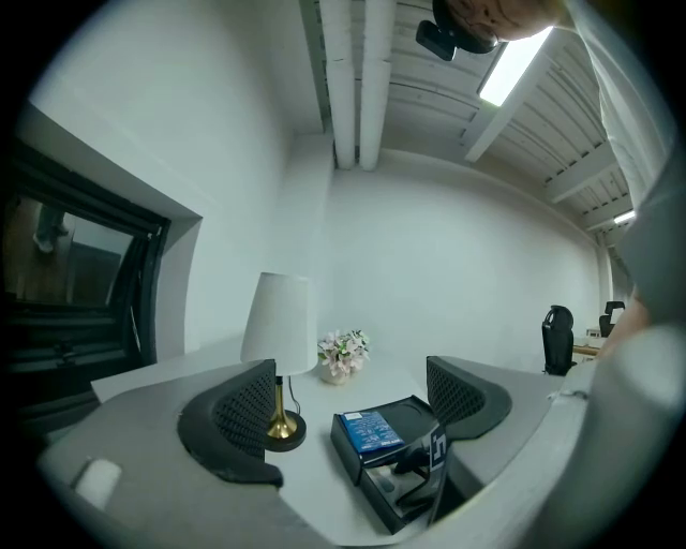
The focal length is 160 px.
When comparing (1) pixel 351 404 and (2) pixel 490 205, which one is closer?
(1) pixel 351 404

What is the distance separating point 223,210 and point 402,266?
1.281 m

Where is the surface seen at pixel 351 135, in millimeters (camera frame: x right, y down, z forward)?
(45, -1144, 1078)

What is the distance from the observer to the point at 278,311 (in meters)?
0.251

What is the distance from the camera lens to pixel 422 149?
1.281 meters

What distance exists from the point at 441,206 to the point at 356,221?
0.830 meters

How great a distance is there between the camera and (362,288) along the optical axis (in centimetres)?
129.8

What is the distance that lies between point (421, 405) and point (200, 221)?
1041mm

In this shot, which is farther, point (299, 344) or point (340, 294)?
point (340, 294)

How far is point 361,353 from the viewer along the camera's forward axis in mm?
601

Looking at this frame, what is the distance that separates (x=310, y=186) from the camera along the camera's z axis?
119.3 cm

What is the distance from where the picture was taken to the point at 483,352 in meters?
1.188

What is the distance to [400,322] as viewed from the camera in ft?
4.137

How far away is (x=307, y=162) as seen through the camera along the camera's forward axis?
3.984ft

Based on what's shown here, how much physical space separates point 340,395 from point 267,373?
54.6 centimetres

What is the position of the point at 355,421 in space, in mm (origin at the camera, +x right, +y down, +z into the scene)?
(21, 306, 269)

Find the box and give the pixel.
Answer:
(375, 504)
